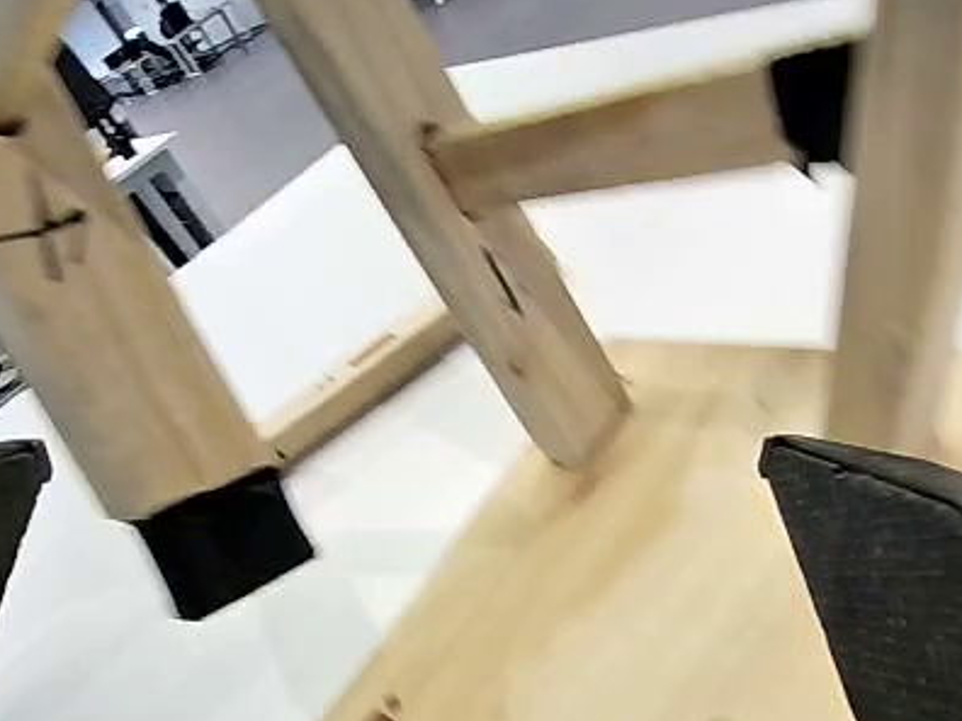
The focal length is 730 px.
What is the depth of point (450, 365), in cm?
40.2
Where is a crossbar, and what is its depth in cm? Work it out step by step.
Pixel: (630, 137)
Endpoints: (637, 87), (660, 181)
Size in the image = sqrt((660 - 637)**2 + (181 - 87)**2) = 97 px
True size ~ 2.3 cm
Depth = focal length * true size / size in the image = 730 * 2.3 / 97 = 17.3 cm
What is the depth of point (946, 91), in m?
0.123
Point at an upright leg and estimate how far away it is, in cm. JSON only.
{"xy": [934, 117], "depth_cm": 12.6}
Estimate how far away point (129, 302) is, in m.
0.171
